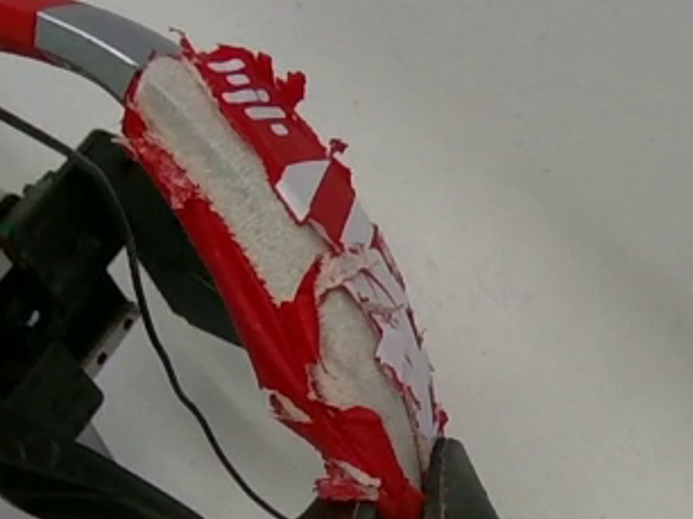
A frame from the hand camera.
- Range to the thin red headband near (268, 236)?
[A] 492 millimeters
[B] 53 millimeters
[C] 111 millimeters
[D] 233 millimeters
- C
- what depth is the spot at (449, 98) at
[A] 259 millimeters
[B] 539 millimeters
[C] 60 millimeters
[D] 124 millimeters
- B
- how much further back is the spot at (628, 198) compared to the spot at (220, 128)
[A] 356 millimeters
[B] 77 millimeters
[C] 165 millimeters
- A
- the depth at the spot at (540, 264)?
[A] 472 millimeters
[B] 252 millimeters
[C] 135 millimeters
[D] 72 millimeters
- A
